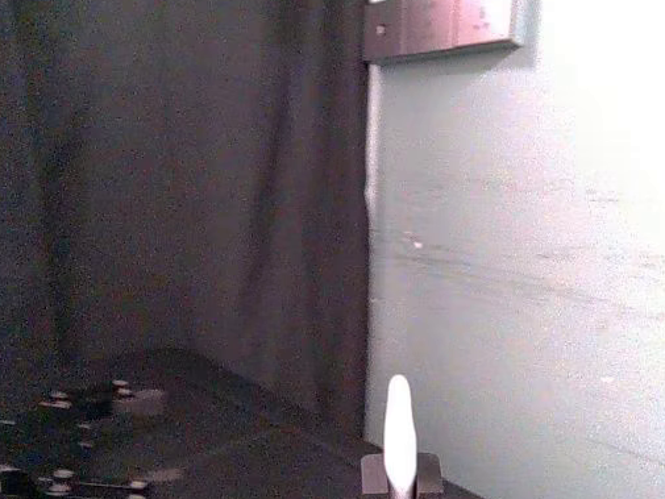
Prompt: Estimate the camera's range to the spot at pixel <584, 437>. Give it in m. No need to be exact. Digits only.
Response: 0.69

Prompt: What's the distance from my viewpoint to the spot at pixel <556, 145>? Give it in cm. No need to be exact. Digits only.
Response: 69

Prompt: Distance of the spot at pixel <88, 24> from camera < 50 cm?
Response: No

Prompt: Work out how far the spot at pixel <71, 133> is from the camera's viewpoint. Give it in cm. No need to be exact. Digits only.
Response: 72

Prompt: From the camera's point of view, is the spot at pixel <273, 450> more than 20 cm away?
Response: Yes

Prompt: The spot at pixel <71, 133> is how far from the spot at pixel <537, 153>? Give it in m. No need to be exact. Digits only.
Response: 0.63

